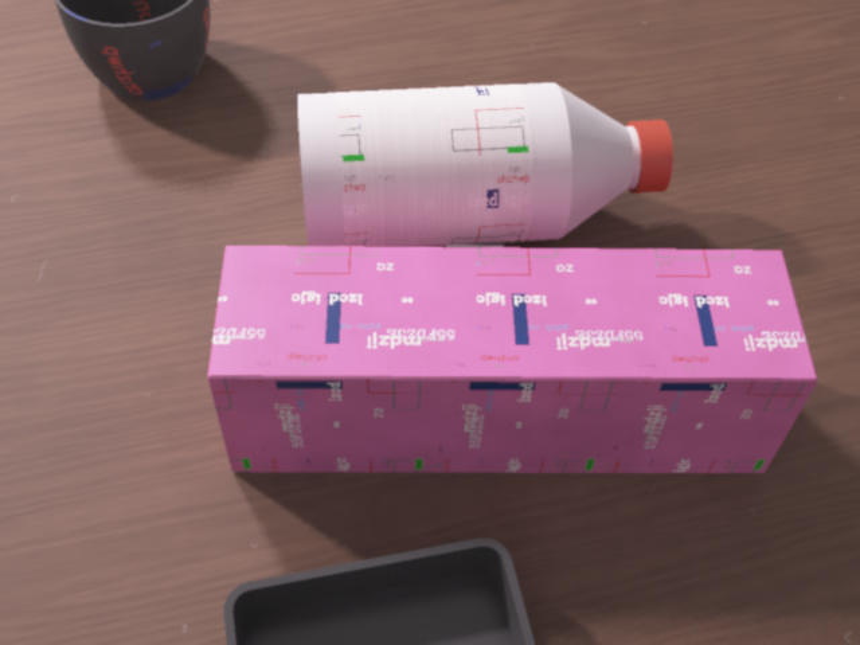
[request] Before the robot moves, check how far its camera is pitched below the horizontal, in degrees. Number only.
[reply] 54
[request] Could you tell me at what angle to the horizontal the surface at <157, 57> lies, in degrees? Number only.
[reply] 84
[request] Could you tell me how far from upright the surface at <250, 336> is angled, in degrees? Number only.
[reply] 90
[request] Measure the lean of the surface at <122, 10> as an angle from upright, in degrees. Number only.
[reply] 17
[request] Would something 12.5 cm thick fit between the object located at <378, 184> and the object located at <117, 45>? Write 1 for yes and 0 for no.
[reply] 0
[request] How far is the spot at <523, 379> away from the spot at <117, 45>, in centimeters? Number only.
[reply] 25.2
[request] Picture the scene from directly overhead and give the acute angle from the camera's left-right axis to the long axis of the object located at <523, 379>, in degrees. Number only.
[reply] 1
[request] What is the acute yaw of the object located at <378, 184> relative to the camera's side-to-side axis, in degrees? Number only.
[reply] 6
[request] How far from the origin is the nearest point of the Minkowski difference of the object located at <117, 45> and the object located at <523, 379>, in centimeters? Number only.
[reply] 14.5
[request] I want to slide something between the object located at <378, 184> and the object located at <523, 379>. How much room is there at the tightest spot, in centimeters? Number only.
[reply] 3.3
